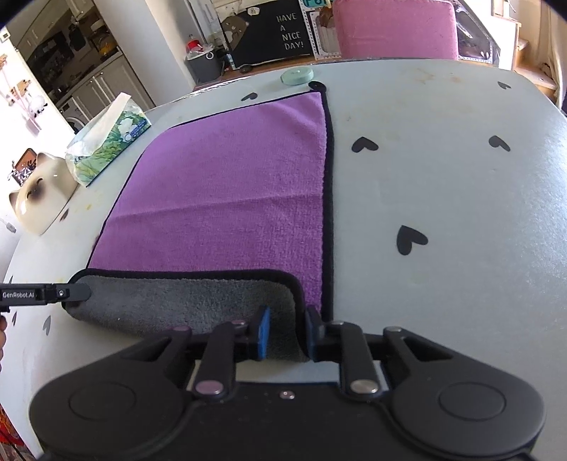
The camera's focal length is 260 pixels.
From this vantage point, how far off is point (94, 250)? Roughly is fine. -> 27 centimeters
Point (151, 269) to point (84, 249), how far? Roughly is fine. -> 17 centimeters
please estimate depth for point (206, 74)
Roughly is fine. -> 174 centimeters
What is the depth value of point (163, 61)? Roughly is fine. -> 154 centimeters
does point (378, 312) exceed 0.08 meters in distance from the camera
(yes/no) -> Yes
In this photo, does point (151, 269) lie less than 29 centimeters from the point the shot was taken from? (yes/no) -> Yes
